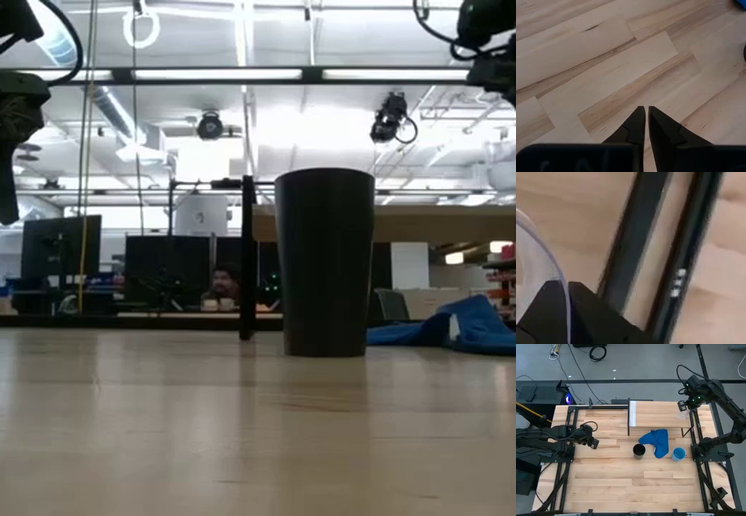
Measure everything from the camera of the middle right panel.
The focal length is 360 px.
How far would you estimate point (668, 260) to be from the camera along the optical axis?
1.224ft

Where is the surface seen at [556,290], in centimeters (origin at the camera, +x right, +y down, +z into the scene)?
(-2.0, 0.9, 9.8)

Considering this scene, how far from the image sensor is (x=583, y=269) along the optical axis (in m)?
0.207

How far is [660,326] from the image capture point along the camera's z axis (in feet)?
1.226

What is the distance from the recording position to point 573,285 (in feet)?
0.339

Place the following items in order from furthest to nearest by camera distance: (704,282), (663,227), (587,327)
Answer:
(704,282) > (663,227) > (587,327)

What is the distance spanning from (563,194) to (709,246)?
0.742 ft

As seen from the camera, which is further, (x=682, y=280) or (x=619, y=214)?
(x=682, y=280)

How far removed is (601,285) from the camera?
0.203 m

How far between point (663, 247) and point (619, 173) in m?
0.171

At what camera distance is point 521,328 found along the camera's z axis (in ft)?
0.238

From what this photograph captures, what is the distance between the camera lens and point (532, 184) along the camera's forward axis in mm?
192

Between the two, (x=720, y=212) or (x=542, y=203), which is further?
(x=720, y=212)

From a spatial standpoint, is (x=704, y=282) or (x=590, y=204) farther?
(x=704, y=282)

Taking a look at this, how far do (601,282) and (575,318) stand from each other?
11.8 cm

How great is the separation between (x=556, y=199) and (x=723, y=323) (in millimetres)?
270

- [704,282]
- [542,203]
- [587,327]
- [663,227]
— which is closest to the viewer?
[587,327]

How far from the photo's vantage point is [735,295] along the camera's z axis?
0.410 meters

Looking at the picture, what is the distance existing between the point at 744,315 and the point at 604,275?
0.250 m

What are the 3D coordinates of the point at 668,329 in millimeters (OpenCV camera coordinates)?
(34, 70, 377)

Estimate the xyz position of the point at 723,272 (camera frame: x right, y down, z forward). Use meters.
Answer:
(0.089, 0.014, 0.402)

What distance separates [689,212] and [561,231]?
0.188m

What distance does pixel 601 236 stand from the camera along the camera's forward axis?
8.19 inches
